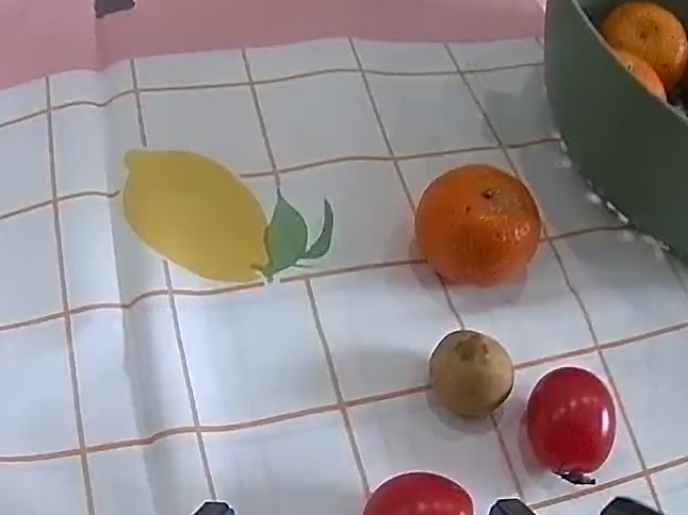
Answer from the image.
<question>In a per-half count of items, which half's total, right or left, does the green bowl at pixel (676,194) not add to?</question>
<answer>left</answer>
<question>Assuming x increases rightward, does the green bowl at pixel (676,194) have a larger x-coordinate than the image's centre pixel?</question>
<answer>yes</answer>
